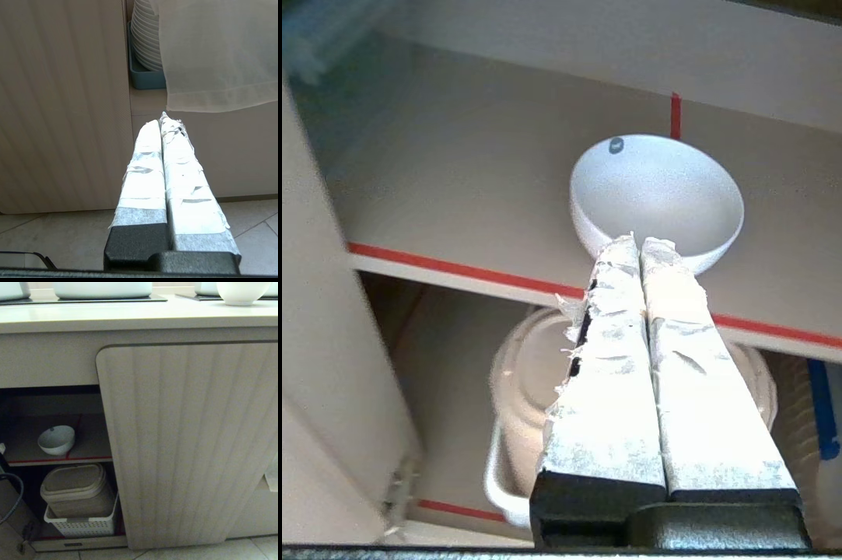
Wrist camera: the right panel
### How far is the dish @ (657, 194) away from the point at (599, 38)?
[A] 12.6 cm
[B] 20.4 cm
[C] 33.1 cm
B

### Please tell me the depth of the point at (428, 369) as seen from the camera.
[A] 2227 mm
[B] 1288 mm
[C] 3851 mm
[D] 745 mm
D

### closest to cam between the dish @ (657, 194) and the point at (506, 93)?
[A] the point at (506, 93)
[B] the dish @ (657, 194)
B

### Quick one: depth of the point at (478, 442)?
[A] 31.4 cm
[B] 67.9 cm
B

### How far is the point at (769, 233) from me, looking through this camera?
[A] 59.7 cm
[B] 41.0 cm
B

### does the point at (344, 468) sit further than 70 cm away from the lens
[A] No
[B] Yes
A

